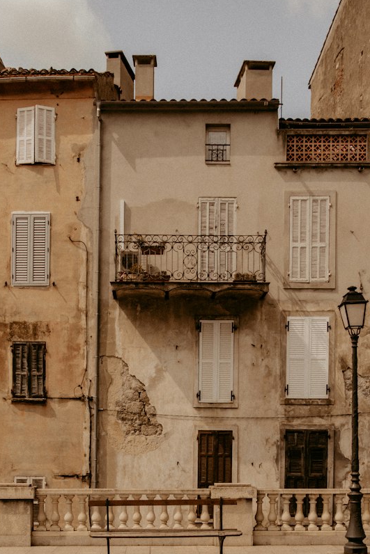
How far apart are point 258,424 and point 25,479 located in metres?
6.78

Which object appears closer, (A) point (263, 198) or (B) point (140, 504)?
(B) point (140, 504)

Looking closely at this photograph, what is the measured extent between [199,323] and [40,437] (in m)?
5.57

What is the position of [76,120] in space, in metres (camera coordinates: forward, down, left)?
(21.56, -4.53, 3.15)

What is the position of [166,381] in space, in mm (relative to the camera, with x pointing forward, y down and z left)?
(20107, 2954, 534)

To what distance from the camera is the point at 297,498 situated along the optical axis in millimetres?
14015

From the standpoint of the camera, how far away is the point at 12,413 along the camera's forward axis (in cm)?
2014

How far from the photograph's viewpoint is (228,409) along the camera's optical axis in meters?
19.9

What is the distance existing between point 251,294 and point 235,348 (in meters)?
1.58

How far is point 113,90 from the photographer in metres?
22.7

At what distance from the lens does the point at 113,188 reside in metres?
21.2

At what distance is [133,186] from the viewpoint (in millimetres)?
21124

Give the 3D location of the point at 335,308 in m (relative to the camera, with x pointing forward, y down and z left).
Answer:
(20.52, 0.92, -4.30)

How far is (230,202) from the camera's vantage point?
2101 centimetres

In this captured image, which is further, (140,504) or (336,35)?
(336,35)

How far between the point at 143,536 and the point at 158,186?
11.7 metres

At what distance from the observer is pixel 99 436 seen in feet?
65.3

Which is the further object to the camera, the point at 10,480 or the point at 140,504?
the point at 10,480

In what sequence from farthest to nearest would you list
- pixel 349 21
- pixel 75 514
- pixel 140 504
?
pixel 349 21
pixel 75 514
pixel 140 504

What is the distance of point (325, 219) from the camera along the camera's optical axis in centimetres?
2077

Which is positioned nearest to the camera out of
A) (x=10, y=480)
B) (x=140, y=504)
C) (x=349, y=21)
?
(x=140, y=504)

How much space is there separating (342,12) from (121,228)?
17.4 m

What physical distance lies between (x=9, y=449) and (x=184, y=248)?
756cm
